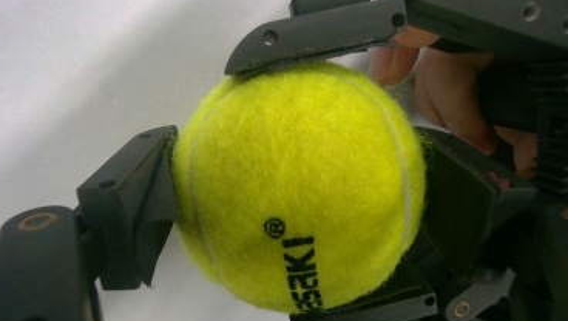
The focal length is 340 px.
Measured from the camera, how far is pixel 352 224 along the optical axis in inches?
2.52

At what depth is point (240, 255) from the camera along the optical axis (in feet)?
0.22

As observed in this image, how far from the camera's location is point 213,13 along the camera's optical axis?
13.8 cm

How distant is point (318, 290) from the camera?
0.233 ft

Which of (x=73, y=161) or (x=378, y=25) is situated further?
(x=73, y=161)

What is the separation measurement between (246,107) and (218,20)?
9.0cm

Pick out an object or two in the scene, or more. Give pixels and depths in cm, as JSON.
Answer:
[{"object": "ball", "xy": [290, 162], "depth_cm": 6.1}]

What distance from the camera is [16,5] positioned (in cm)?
10.8

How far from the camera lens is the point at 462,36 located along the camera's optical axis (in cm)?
8.7

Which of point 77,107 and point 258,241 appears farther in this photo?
point 77,107

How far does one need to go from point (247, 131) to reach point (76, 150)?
0.293 ft

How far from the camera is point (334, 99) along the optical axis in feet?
0.22

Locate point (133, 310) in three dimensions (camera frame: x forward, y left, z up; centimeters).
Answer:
(13.6, 6.3, -6.3)

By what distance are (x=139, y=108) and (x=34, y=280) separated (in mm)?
91

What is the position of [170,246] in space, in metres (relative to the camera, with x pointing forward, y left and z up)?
(0.140, 0.048, -0.036)

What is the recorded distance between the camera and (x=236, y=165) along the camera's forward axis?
63 millimetres

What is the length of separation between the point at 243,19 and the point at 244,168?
0.10 m

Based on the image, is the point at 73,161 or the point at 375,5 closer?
the point at 375,5
